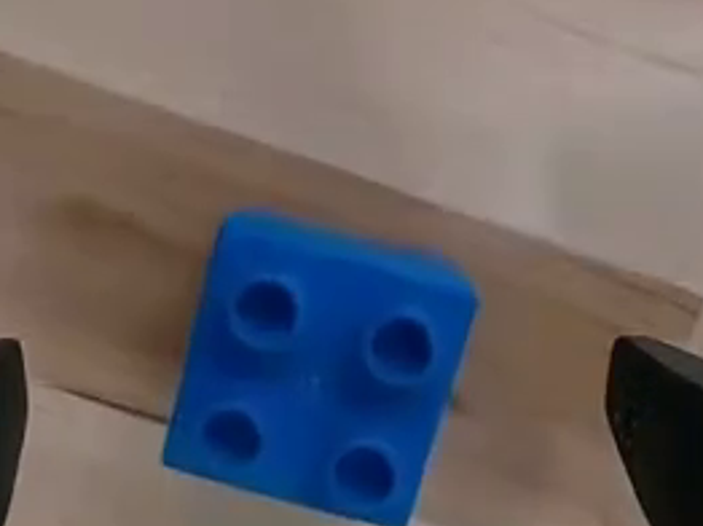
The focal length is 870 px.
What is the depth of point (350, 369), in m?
0.107
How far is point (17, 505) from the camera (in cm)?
13.4
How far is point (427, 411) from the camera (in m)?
0.108
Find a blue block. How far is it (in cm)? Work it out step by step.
Pixel: (331, 326)
Edges: (191, 334), (445, 401)
Span in pixels = sqrt((445 - 191)^2 + (401 - 334)^2) = 263 px
Actual span ≈ 3.2 cm
Distance from the camera = focal length * actual span / span in pixels = 870 * 3.2 / 263 = 10.6 cm
